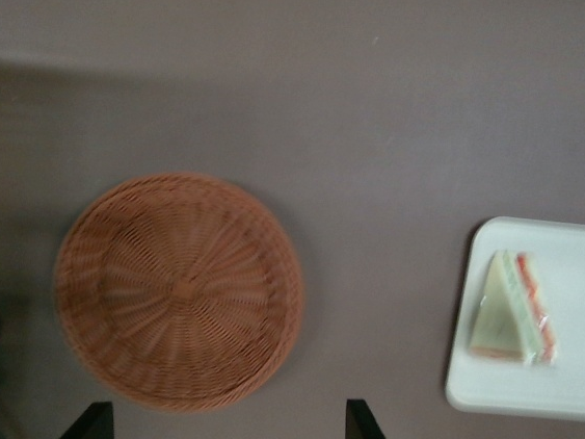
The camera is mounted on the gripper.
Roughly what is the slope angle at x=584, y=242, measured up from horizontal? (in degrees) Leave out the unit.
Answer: 1
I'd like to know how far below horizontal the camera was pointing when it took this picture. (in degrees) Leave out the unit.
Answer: 84
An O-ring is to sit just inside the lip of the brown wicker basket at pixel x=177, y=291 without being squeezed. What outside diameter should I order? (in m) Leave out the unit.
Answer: 0.27
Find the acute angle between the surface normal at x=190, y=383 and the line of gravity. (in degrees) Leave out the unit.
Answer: 48
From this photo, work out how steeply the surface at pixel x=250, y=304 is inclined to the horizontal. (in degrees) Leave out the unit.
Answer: 5
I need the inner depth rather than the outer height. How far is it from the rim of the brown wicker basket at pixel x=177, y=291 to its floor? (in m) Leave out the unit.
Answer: 0.04
